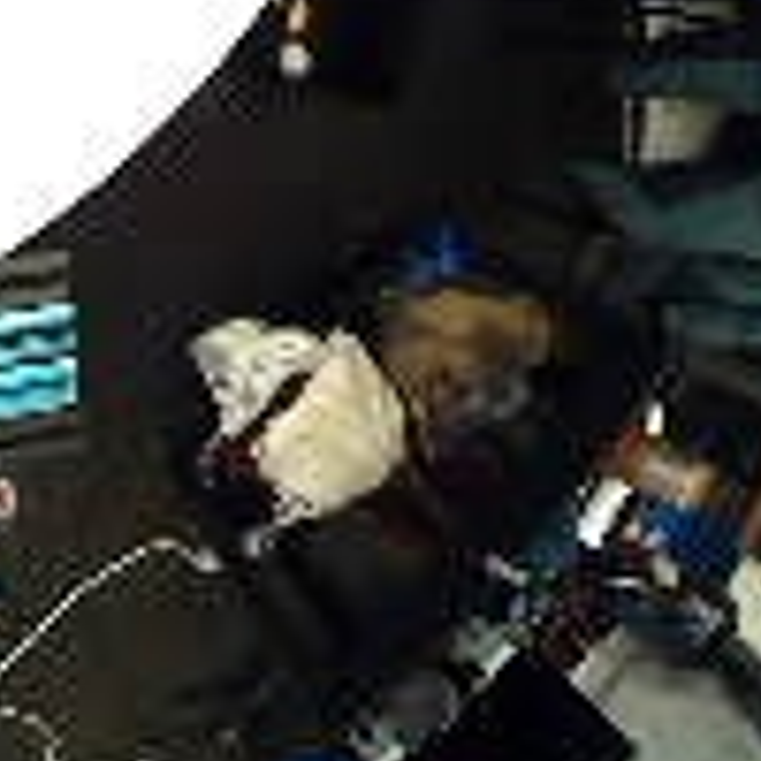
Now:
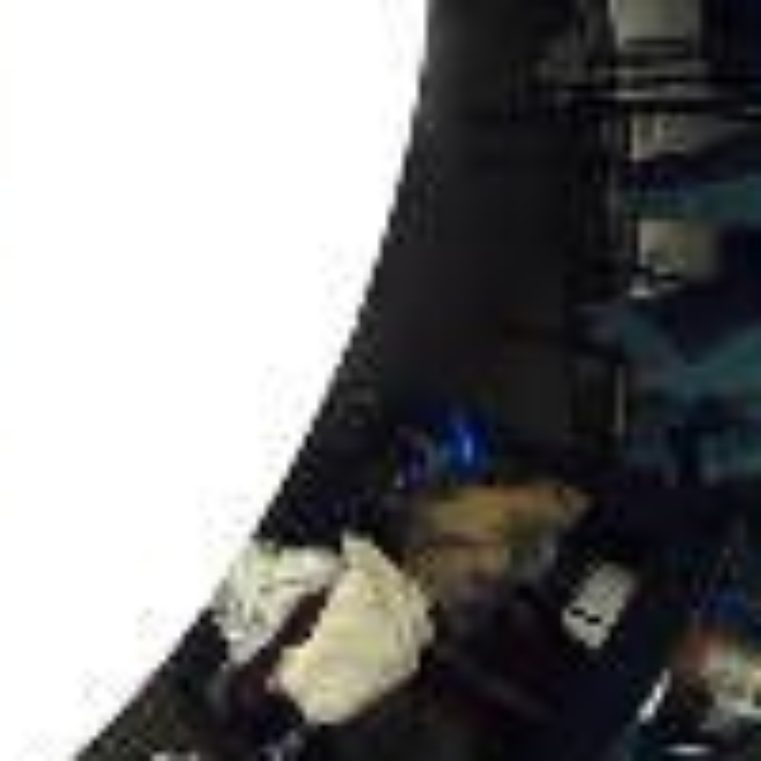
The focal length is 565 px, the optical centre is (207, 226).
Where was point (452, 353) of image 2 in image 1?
[453, 209]
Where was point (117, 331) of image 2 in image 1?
out of view
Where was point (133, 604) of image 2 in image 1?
[171, 43]
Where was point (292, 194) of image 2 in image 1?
out of view
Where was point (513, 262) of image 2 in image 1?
[521, 139]
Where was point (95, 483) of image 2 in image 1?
out of view
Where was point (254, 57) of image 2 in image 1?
out of view
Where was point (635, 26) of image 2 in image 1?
out of view
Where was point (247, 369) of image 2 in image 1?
out of view
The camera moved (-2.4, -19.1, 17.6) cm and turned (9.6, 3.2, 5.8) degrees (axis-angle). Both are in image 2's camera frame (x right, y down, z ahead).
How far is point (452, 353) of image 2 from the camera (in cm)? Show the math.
In image 1: (453, 209)
Lens distortion: too large to triangulate
Depth ≈ 140.4 cm
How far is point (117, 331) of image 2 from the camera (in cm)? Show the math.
In image 1: out of view, so can't triangulate
Depth ≈ 17.3 cm
